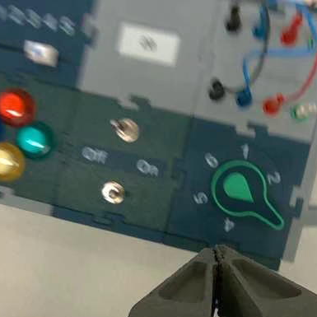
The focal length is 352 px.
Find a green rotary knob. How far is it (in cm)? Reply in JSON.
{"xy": [238, 186], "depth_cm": 26.6}
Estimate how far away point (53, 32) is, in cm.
29.0
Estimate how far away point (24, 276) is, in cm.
39.3
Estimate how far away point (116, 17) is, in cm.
28.8
